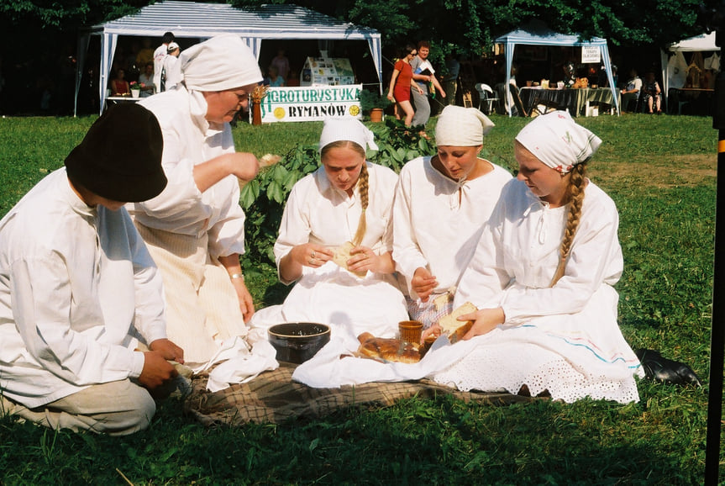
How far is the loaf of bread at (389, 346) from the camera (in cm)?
452.0
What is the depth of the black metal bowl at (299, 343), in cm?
435.2
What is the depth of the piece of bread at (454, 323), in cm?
432.8
